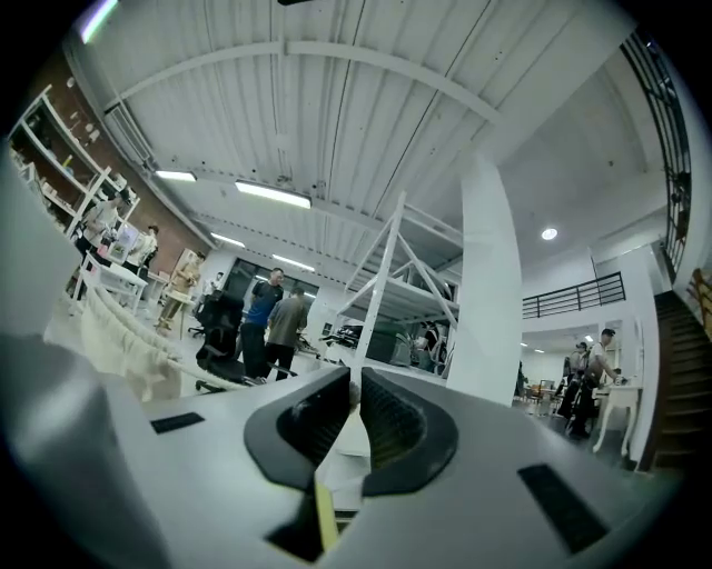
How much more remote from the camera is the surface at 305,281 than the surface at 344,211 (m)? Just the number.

2.53

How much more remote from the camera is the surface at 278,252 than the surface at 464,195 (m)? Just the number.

3.11

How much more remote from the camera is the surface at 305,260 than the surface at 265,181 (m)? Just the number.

1.98

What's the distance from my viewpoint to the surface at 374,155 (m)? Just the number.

1.53

